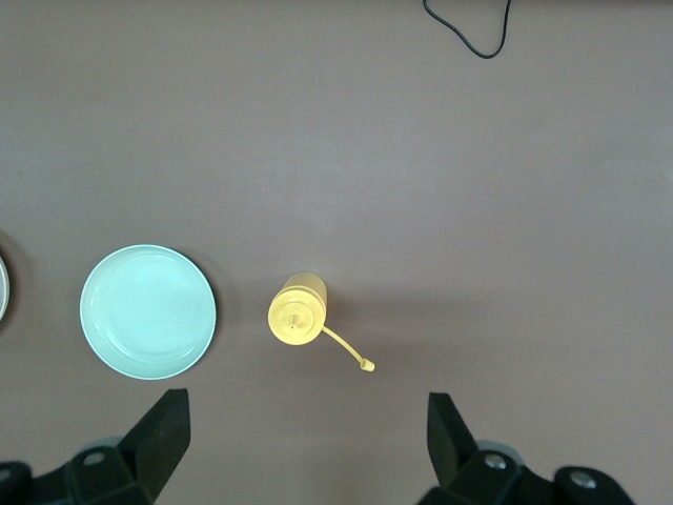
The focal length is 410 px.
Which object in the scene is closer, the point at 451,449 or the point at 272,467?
the point at 451,449

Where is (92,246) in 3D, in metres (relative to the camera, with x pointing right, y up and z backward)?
(-0.370, 0.011, -0.604)

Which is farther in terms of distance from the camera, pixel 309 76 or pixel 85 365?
pixel 85 365

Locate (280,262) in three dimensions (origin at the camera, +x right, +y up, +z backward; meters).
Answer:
(-0.087, -0.012, -0.600)

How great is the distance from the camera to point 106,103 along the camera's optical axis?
1.931ft

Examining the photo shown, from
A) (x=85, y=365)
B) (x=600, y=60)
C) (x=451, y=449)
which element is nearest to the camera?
(x=451, y=449)

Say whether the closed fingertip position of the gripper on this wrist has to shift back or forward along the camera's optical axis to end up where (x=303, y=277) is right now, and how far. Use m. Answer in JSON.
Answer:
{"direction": "forward", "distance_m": 0.393}

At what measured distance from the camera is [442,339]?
60.5cm

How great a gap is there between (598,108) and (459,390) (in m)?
0.457

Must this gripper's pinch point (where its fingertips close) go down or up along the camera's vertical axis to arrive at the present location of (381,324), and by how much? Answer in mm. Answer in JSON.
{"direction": "down", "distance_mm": 45}

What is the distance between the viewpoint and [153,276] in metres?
0.596

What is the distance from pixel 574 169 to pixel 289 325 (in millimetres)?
465

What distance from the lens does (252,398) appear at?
0.617m

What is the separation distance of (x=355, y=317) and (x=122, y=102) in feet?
1.522

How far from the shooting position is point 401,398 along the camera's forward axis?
612mm

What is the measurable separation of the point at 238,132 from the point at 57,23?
0.302 meters

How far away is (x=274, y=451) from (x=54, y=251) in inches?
17.76

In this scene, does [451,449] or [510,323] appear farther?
[510,323]

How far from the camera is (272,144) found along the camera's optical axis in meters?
0.588

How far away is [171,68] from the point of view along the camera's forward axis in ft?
1.914

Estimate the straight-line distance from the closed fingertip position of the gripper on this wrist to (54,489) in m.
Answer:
0.088

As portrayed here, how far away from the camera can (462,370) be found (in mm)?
608

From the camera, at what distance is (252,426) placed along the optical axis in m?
0.620

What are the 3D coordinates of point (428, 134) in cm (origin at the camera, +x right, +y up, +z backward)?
(12.8, 17.3, -58.4)

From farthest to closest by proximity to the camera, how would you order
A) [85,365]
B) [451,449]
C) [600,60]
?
[85,365], [600,60], [451,449]

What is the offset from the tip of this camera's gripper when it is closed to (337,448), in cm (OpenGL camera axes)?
(0.8, -23.8, -45.7)

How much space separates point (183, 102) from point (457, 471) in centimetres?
61.0
